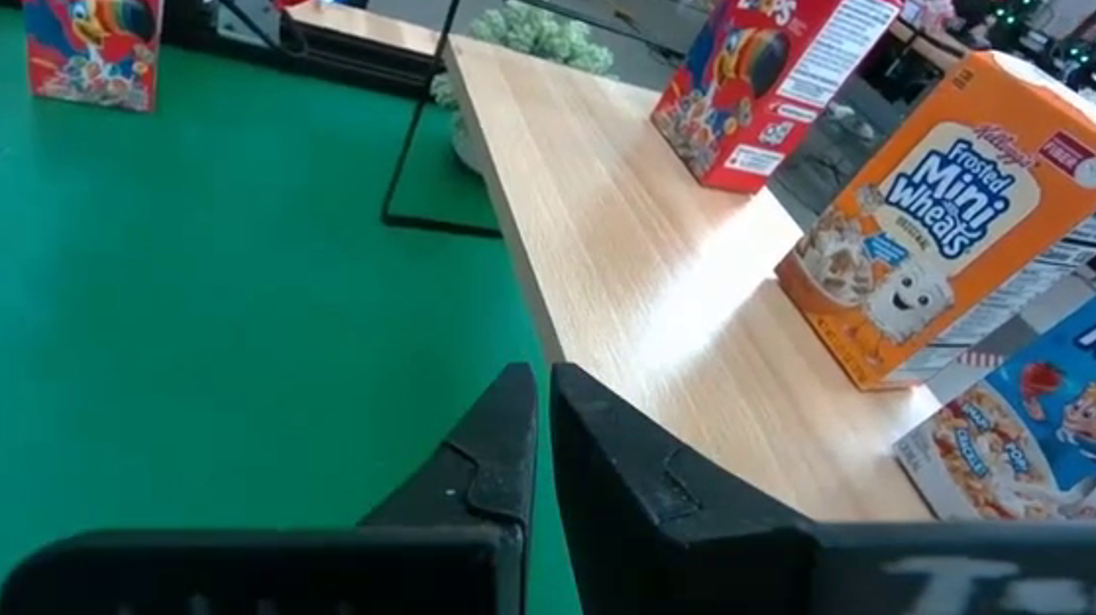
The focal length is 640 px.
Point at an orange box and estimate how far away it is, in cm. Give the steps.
Pixel: (979, 207)
Opposite edges: (897, 132), (1026, 302)
Apparent size = sqrt((1026 - 897)^2 + (302 - 132)^2) = 213 px
True size ≈ 8.1 cm
Distance from the camera = focal length * true size / apparent size = 640 * 8.1 / 213 = 24.3 cm
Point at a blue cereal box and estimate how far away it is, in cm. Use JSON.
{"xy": [1014, 456], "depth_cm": 20.8}
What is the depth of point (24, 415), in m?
0.278
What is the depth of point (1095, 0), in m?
2.328
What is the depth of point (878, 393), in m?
0.275
